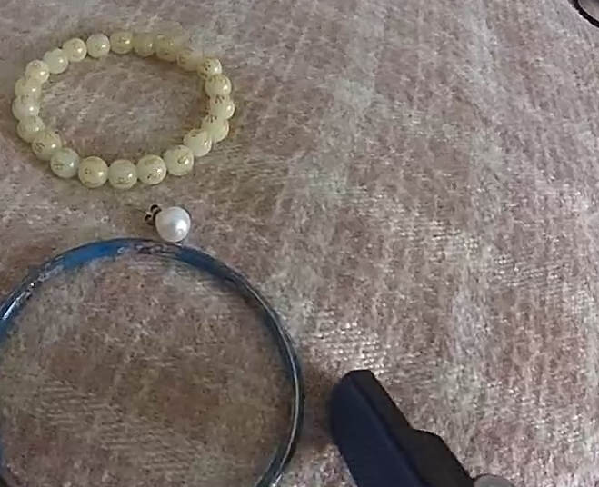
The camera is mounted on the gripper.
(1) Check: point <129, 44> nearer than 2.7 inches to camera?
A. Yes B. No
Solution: B
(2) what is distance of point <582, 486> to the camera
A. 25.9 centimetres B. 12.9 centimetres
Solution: B
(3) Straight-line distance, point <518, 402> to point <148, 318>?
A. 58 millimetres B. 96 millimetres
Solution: B
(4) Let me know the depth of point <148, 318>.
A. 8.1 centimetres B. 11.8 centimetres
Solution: B
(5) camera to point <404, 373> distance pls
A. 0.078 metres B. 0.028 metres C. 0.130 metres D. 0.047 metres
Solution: C
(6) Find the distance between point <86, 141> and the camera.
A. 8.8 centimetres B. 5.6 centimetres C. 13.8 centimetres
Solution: C
